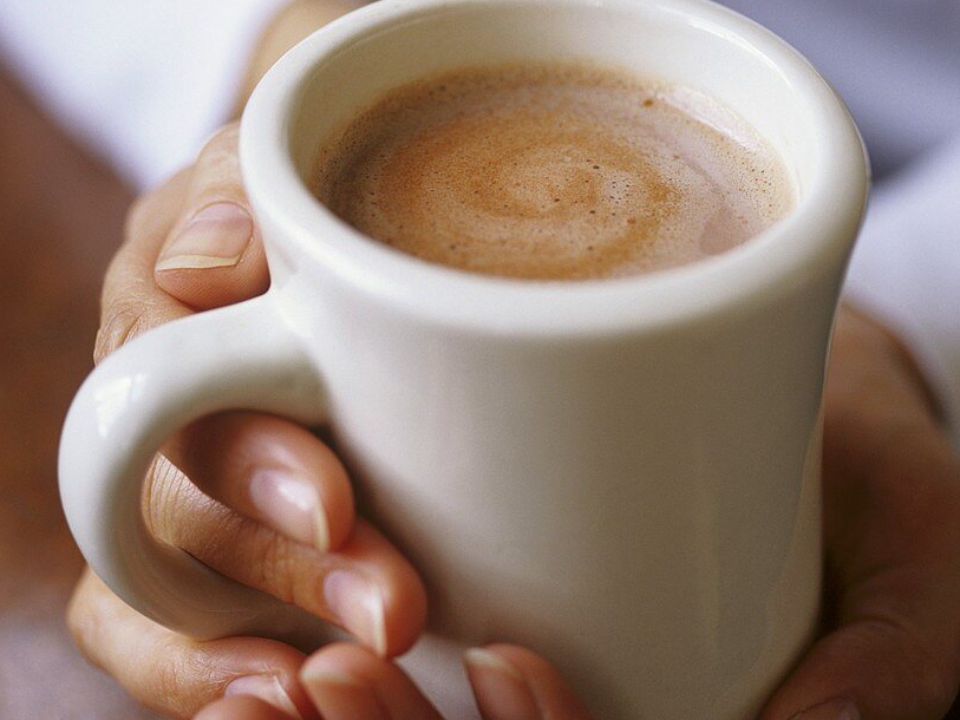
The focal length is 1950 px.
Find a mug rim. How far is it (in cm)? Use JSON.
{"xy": [557, 299], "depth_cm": 25.9}
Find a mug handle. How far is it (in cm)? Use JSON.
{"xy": [145, 421], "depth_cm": 27.5}
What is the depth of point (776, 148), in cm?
31.2
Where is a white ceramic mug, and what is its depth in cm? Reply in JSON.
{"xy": [527, 388], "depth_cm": 26.2}
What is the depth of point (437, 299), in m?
0.26
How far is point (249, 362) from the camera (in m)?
0.28
